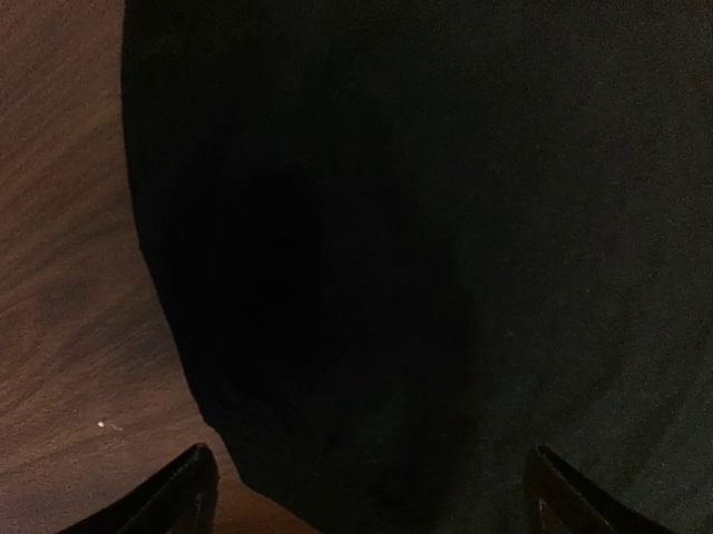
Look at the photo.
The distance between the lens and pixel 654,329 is 13 centimetres.
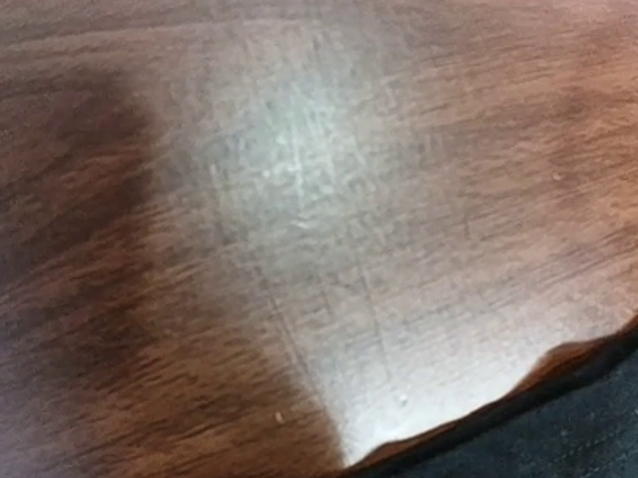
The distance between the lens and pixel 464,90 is 10 centimetres.
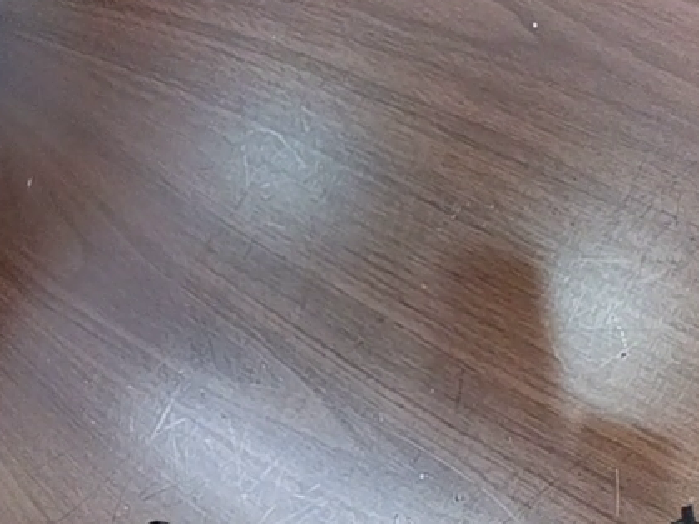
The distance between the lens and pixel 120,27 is 30 centimetres.
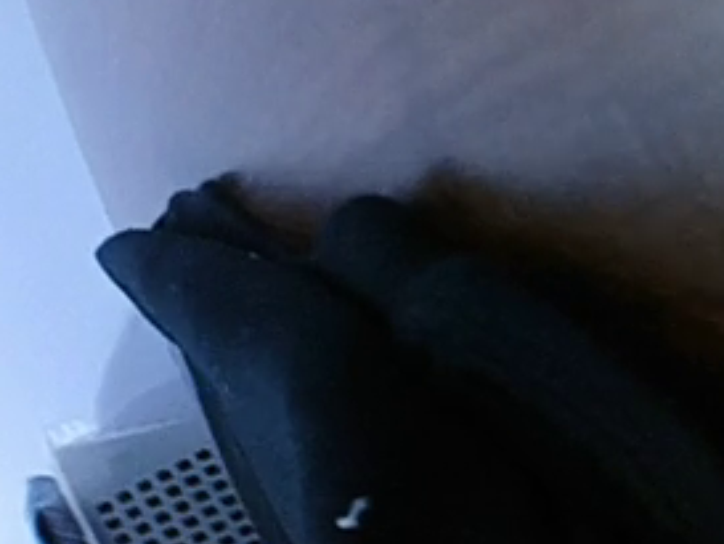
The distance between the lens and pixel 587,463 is 8 centimetres.
